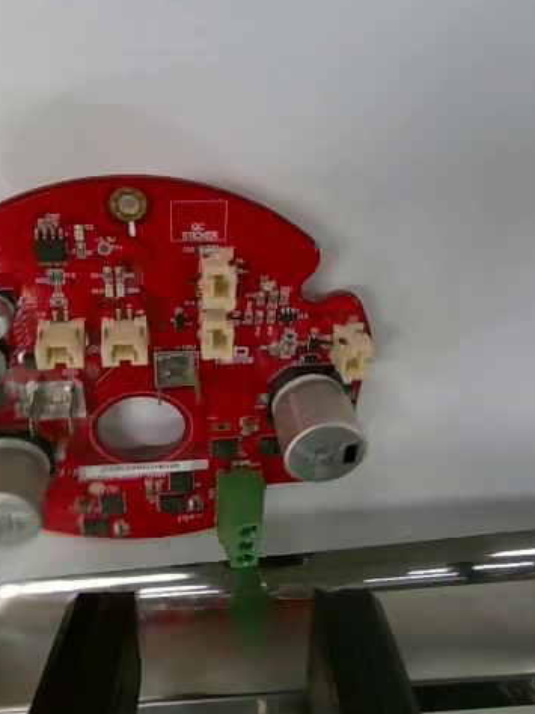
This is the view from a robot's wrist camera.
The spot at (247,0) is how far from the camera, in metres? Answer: I'd say 0.095 metres.
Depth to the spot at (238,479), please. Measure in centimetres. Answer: That's 13.1 centimetres.
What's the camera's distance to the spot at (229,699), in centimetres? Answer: Its depth is about 13.1 centimetres.
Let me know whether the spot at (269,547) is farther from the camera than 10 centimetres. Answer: Yes
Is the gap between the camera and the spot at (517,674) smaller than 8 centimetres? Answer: No
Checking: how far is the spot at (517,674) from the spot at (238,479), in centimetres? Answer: Roughly 7.4 centimetres in a straight line.
